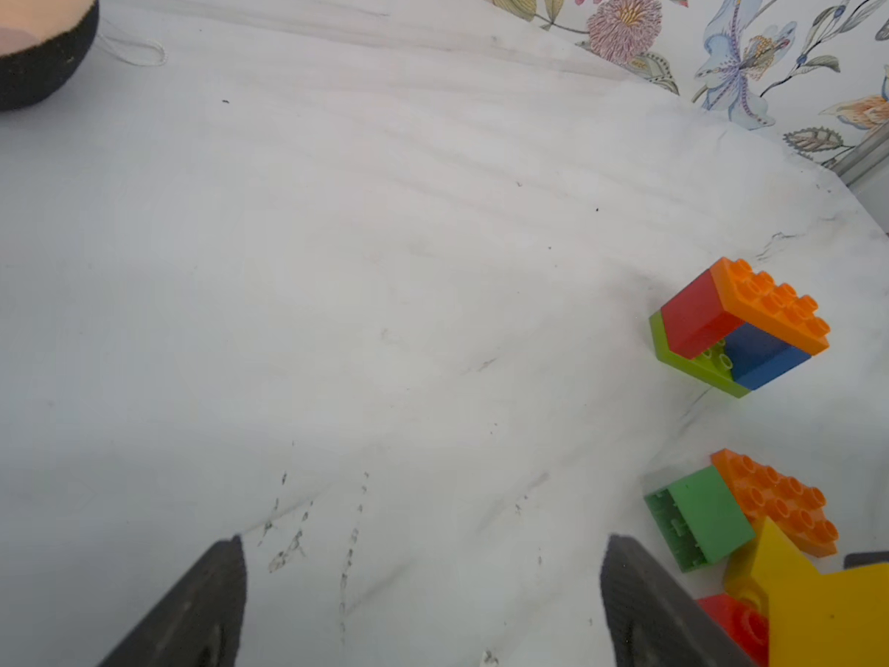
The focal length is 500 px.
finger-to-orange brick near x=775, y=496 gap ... 238 millimeters.
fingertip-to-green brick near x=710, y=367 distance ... 256 millimeters.
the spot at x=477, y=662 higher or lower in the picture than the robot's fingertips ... Lower.
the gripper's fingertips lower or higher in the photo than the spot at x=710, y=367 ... Lower.
